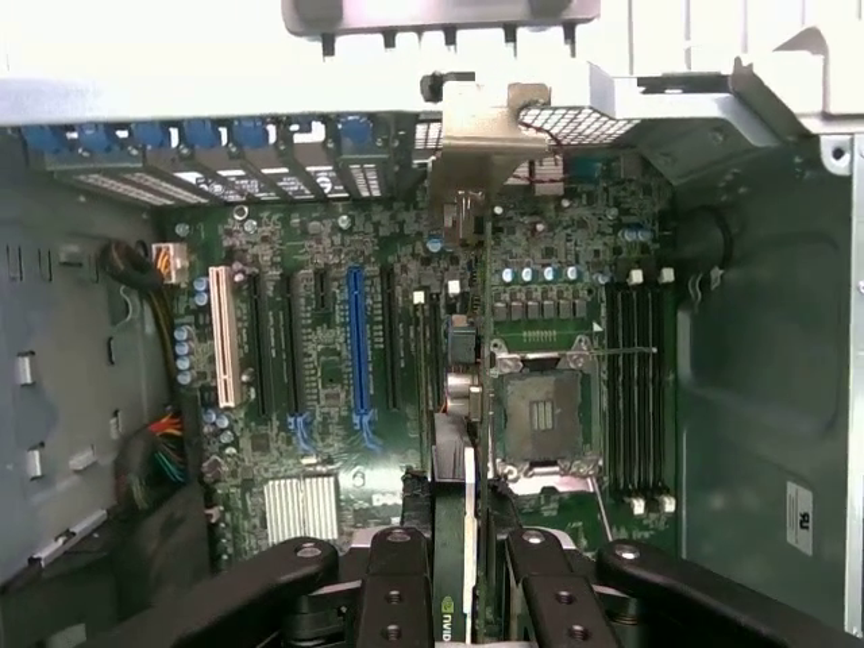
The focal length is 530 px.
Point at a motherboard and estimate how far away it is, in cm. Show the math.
Location: (334, 327)
Endpoints: (179, 370), (672, 350)
Apparent size = √((672 − 179)² + (370 − 350)²) = 493 px
Physical size ≈ 31.5 cm
Depth = focal length × physical size / apparent size = 530 × 31.5 / 493 = 33.9 cm
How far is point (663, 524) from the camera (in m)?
0.35
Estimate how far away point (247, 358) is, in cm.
33.4
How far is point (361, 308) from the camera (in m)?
0.33
